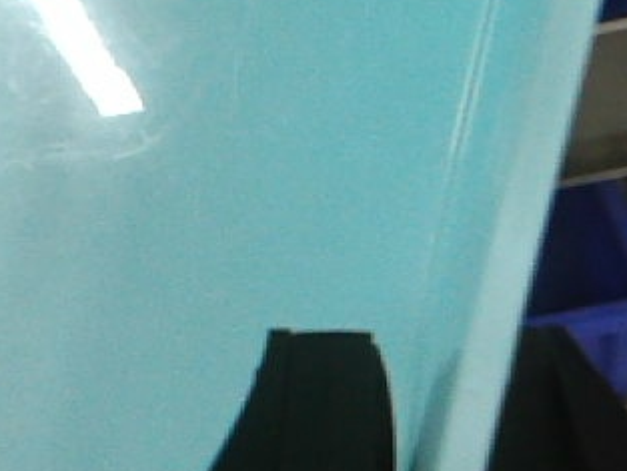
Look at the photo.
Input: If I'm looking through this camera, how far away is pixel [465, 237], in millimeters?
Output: 139 mm
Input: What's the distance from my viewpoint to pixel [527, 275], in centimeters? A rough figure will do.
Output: 11 cm
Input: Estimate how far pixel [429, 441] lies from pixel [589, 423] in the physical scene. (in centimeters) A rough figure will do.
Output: 2 cm
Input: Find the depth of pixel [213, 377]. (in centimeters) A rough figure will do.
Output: 19 cm
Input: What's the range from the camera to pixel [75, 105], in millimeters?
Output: 186 mm
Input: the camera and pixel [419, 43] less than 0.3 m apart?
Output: Yes
